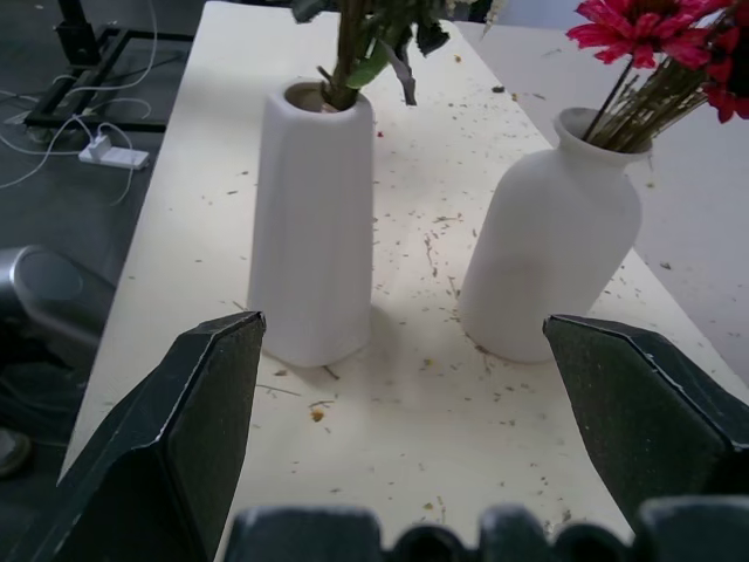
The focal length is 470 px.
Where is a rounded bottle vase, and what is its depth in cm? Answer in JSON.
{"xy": [556, 251], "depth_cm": 22.6}
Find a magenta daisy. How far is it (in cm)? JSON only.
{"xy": [638, 24], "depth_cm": 17.1}
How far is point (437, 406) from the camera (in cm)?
25.9
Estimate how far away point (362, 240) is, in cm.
22.4
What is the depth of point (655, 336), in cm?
7.7
